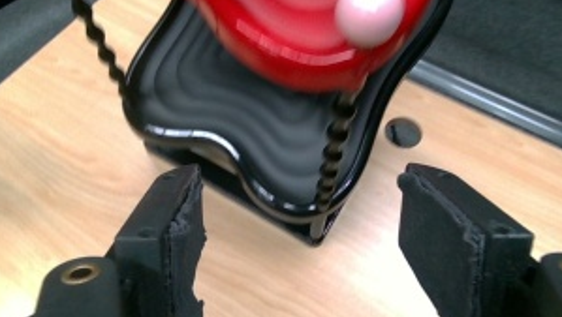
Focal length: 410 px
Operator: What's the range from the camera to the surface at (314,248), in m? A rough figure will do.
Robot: 0.48m
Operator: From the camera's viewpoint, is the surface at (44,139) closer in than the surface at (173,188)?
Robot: No
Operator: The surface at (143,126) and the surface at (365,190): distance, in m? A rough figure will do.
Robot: 0.27m
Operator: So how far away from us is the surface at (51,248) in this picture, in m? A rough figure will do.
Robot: 0.49m
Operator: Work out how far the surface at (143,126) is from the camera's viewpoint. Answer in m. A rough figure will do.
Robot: 0.43m
